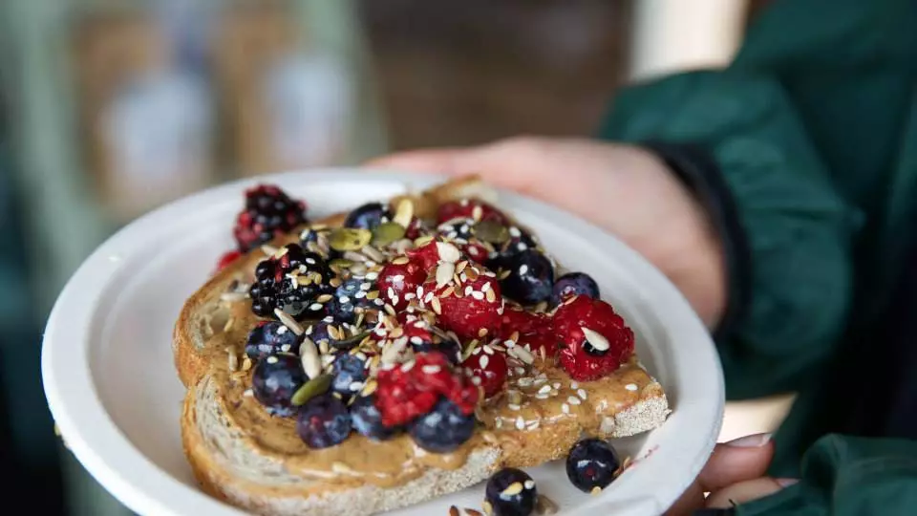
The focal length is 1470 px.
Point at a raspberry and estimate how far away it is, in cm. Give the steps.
Pixel: (421, 389)
Edge pixels: (375, 397), (469, 381)
Apparent size = √((469 - 375)² + (397 - 381)²) = 95 px
Real size ≈ 2.2 cm
Depth = focal length × real size / apparent size = 1470 × 2.2 / 95 = 34.0 cm
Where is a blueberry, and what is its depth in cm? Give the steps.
Pixel: (442, 428)
Edge pixels: (411, 436), (474, 419)
Apparent size = √((474 - 411)² + (436 - 419)²) = 65 px
Real size ≈ 1.5 cm
Depth = focal length × real size / apparent size = 1470 × 1.5 / 65 = 33.9 cm
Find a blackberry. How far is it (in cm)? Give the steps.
Pixel: (288, 288)
Edge pixels: (251, 298), (330, 270)
Apparent size = √((330 - 251)² + (298 - 270)²) = 84 px
Real size ≈ 2.1 cm
Depth = focal length × real size / apparent size = 1470 × 2.1 / 84 = 36.8 cm
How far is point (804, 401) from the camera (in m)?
0.497
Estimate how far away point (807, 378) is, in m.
0.499
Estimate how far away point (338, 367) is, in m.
0.348
